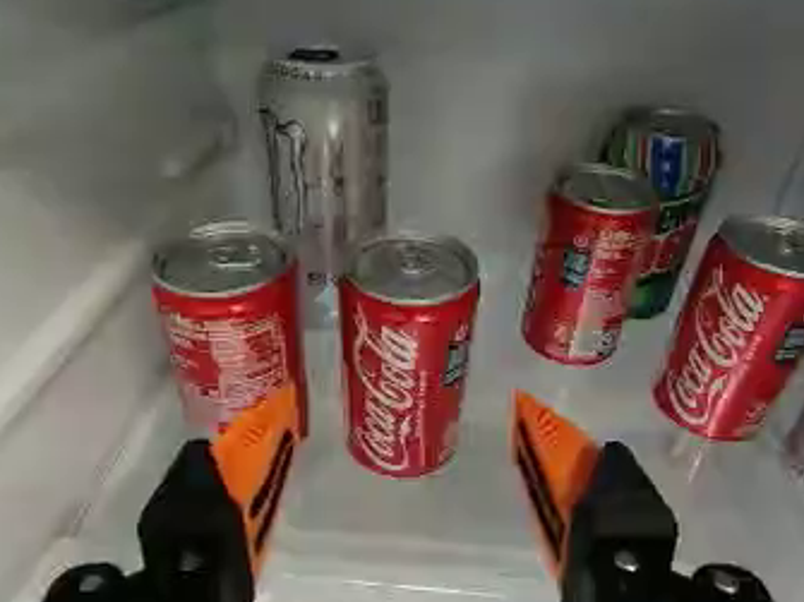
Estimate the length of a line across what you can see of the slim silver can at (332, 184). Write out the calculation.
Actual size ≈ 5.9 cm
Edge pixels: (270, 184), (385, 184)
Size in the image = 385 - 270 = 115 px
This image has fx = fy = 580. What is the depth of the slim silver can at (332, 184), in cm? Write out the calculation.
Depth = focal length × actual size / size in the image = 580 × 5.9 / 115 = 29.8 cm
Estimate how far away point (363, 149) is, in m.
0.284
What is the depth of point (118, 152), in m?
0.254
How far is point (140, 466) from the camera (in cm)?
27.2
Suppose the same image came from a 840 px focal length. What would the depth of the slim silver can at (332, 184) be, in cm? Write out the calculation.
Depth = focal length × actual size / size in the image = 840 × 5.9 / 115 = 43.1 cm
